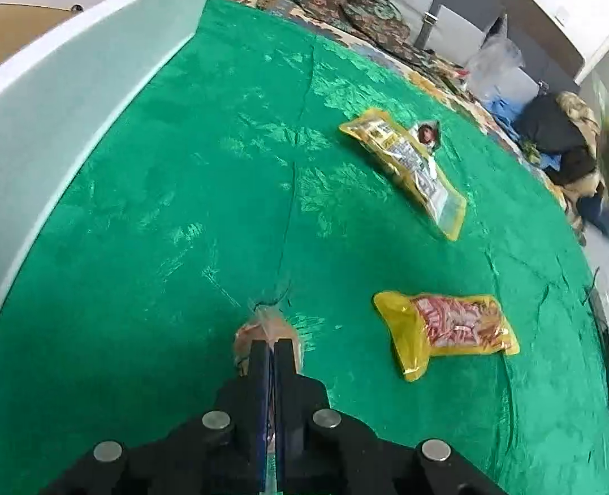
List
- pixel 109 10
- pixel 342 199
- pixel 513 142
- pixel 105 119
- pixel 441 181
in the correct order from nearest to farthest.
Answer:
pixel 109 10 < pixel 105 119 < pixel 342 199 < pixel 441 181 < pixel 513 142

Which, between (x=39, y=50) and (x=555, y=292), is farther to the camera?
(x=555, y=292)

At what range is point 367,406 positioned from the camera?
0.19m

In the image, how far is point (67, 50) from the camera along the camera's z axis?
10.7 centimetres

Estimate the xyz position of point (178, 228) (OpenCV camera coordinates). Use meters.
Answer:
(-0.074, -0.012, 0.197)

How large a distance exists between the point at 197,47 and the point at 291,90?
118 mm

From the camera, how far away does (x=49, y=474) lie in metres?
0.10

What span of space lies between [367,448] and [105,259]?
0.16 m

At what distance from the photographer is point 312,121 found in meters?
0.33

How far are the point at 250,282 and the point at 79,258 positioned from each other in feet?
0.32

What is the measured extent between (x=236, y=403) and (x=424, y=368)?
0.17 metres

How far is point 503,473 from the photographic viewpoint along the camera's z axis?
20.4 cm

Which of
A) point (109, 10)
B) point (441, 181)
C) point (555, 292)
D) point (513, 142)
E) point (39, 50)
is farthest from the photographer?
point (513, 142)

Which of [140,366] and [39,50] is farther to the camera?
[140,366]

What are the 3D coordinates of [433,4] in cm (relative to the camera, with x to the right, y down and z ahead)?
(51.0, -91.2, 101.3)

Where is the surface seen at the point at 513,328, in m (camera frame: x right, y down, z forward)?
(0.217, 0.080, 0.304)

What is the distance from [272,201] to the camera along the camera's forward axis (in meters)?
0.24

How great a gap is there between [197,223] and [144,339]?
3.13 inches

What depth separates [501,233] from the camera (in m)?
0.40

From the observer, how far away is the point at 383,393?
198 millimetres

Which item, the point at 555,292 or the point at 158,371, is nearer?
the point at 158,371

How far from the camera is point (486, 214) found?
40.7 centimetres

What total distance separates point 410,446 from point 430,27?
53.67 inches
